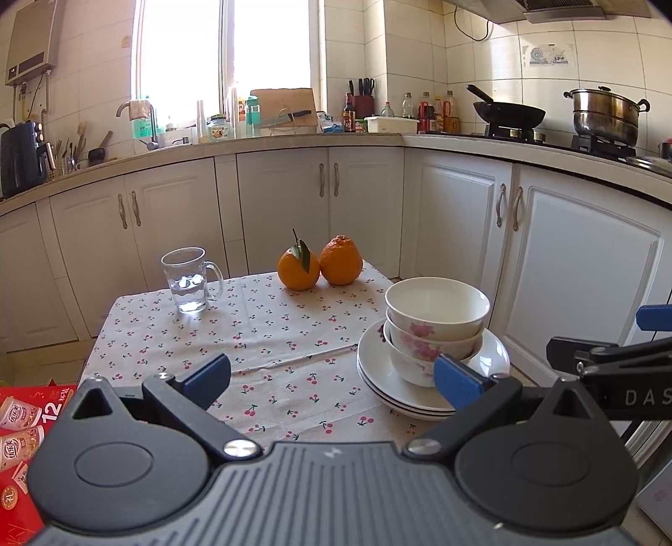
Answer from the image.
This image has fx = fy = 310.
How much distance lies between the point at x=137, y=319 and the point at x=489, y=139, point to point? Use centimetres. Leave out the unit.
104.5
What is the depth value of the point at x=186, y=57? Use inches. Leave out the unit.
50.0
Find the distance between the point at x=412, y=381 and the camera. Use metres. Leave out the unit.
0.315
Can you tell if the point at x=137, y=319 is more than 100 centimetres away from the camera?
no
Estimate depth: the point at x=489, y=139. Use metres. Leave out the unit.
0.824
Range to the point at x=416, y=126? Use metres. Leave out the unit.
1.453
